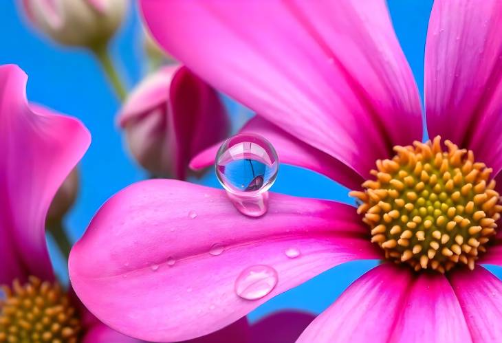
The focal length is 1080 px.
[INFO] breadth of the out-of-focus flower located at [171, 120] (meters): 0.012
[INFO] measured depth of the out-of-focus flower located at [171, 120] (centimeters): 11.6
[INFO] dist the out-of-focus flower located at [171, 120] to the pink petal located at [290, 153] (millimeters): 13
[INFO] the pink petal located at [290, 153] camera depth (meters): 0.115
